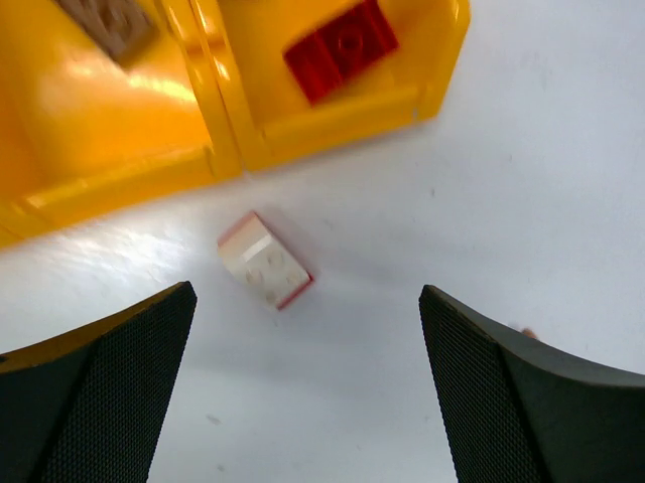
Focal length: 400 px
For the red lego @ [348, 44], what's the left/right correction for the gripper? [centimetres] right 1.9
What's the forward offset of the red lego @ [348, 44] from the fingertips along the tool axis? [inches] 5.2
